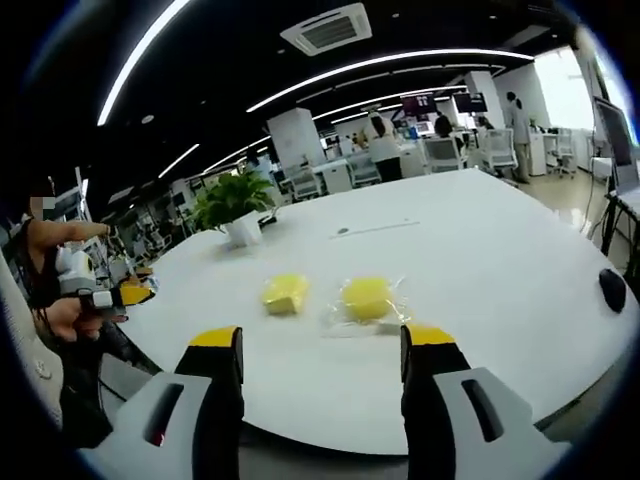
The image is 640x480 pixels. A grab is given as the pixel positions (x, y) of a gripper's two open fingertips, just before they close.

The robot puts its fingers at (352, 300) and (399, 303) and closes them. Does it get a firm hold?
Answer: No

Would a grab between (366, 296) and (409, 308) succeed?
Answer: No

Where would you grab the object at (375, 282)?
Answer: [[379, 321], [391, 285]]

